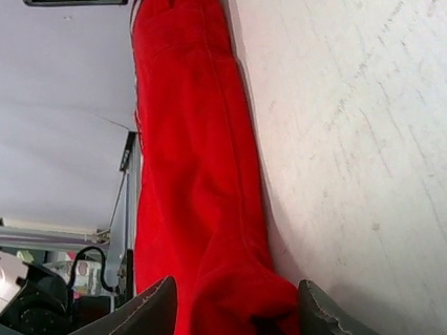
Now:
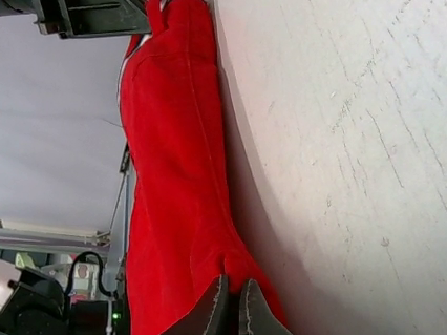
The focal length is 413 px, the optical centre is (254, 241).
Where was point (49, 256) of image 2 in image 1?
[47, 255]
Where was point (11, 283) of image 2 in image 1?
[18, 279]
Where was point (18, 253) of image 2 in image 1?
[19, 251]
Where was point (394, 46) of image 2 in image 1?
[383, 51]
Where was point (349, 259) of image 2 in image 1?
[344, 244]
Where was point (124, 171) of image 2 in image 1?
[124, 170]
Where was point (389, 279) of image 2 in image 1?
[379, 260]
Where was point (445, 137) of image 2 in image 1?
[427, 132]
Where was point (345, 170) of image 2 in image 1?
[340, 163]
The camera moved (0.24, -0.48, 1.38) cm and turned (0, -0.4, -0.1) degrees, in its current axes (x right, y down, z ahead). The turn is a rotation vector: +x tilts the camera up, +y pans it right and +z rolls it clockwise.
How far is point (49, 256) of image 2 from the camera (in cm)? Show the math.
Match in image 1: (47, 255)
Lens distortion: small
With the camera's turn undone = (47, 255) rotated by (0, 0.4, 0.1) degrees = (51, 255)
Disparity in x = 51 - 49 = 2 px, too small to triangulate
Depth ≈ 85.6 cm
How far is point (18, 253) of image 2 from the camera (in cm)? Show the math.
Match in image 1: (19, 251)
Lens distortion: small
With the camera's turn undone = (19, 251) rotated by (0, 0.4, 0.1) degrees = (23, 251)
Disparity in x = 23 - 18 = 5 px, too small to triangulate
Depth ≈ 83.8 cm
